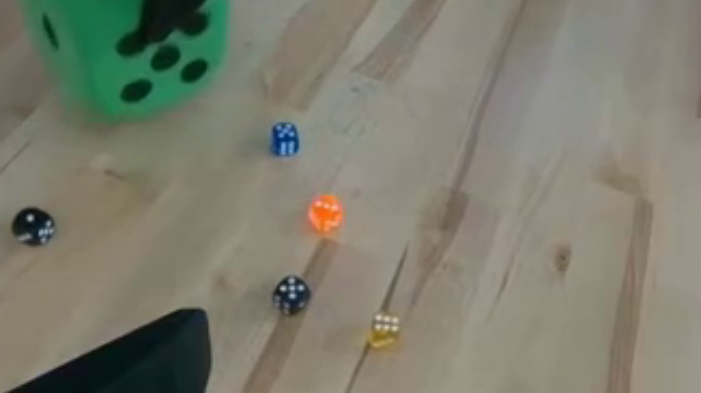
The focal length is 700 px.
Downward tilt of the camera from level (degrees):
51 degrees
